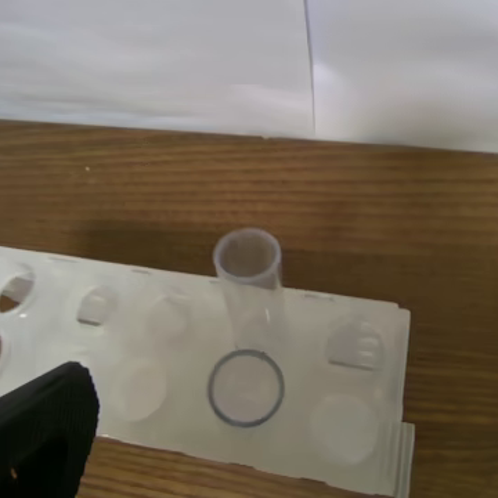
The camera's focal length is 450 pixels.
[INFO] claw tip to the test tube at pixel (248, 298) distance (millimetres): 50
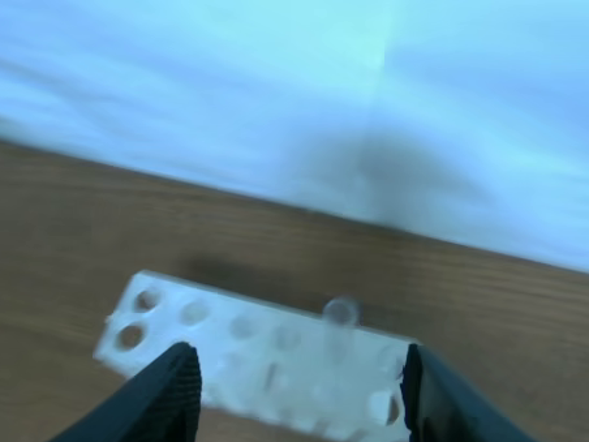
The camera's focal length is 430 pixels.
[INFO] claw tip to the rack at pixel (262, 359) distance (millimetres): 149
